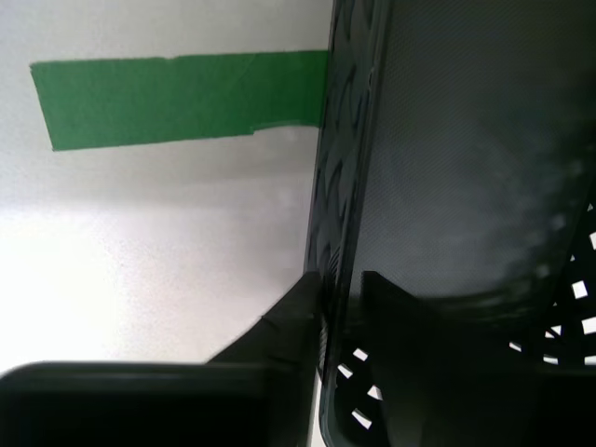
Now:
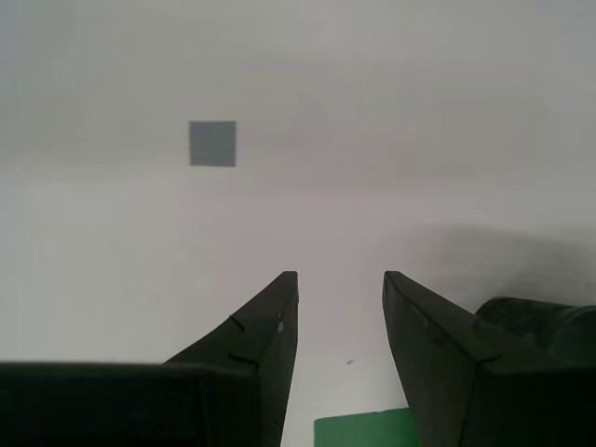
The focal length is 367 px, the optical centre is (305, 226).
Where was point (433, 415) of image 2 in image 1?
on the gripper
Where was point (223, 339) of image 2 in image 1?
on the gripper
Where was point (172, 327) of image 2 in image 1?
out of view
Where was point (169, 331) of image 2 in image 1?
out of view
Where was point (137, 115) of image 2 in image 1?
out of view
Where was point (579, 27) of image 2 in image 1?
out of view
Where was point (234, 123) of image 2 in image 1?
out of view
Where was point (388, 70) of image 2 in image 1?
out of view
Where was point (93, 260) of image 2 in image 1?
out of view
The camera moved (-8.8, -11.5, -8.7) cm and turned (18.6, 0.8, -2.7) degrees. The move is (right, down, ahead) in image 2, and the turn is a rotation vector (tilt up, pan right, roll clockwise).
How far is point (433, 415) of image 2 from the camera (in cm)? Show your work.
Same point in image 1: it moves with the camera, so can't triangulate
Depth by eye ≈ 7.3 cm
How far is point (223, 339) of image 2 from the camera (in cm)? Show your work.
Same point in image 1: it moves with the camera, so can't triangulate
Depth by eye ≈ 6.4 cm
